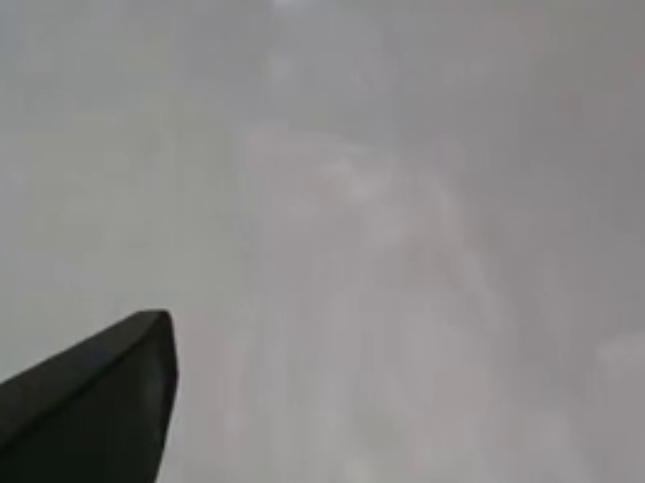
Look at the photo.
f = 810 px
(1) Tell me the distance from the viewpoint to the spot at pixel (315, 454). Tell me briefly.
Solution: Around 0.173 meters.
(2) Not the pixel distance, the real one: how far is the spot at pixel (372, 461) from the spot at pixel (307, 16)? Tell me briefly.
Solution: About 0.132 meters.
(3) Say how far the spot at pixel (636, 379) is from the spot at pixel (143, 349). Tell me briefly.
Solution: I get 0.124 meters.
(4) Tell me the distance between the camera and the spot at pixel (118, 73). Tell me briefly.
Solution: I'd say 0.229 meters.
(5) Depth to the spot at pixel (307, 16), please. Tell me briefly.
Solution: Maybe 0.237 meters.
